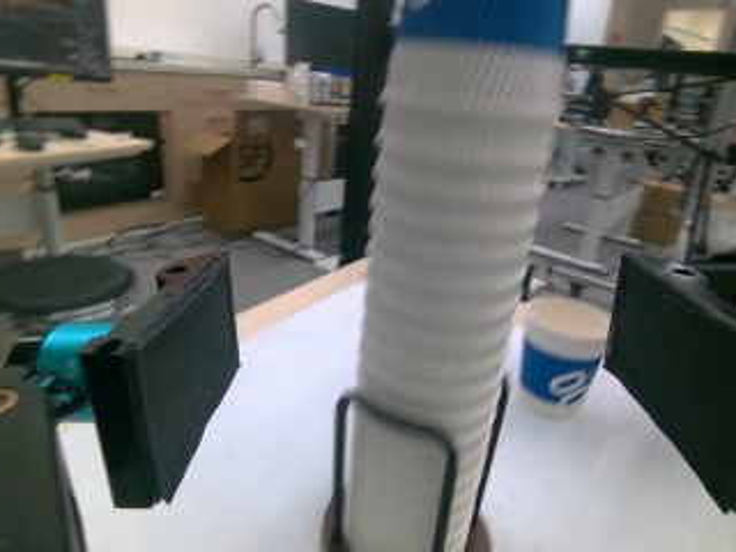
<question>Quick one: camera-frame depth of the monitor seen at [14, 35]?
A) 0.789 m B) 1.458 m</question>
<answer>B</answer>
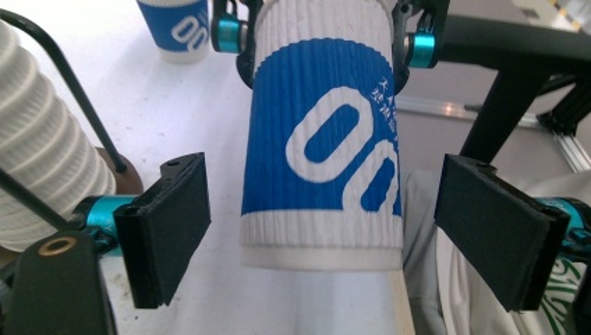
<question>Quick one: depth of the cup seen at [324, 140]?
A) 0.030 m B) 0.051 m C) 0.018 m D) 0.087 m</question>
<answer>D</answer>
